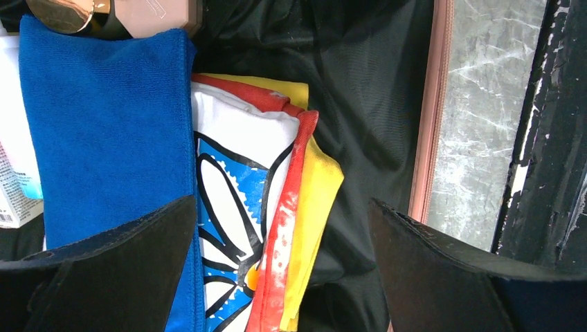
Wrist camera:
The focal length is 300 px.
[request] If this photo were rotated a quarter turn anticlockwise, which part would the blue cloth near (x=106, y=88) end up in, bottom or top?
[reply] bottom
[request] If the image were cropped to keep only x >= width / 2, would the blue cloth near (x=106, y=88) be cut out?
[reply] yes
